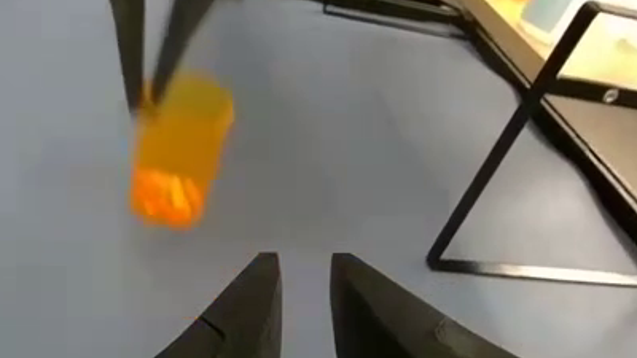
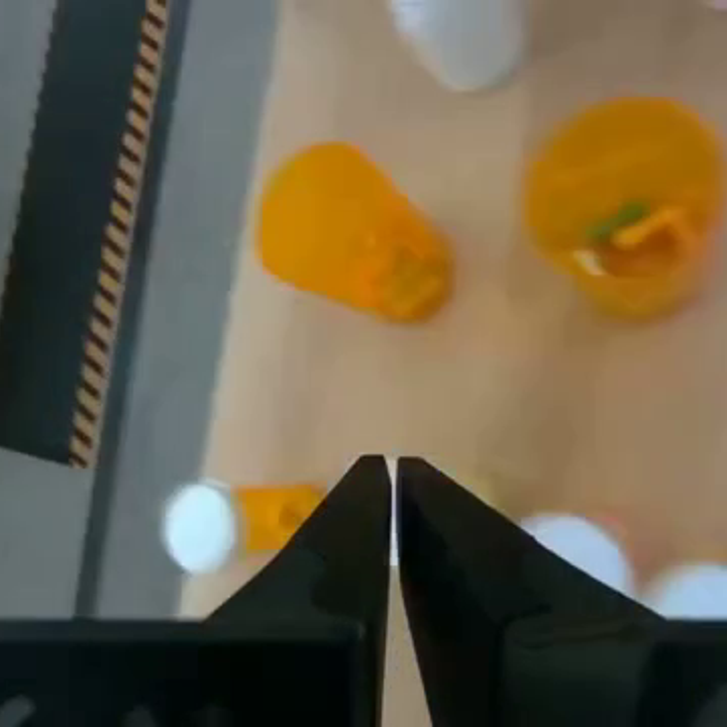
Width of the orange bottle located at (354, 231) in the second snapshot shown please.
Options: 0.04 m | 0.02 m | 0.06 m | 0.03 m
0.04 m
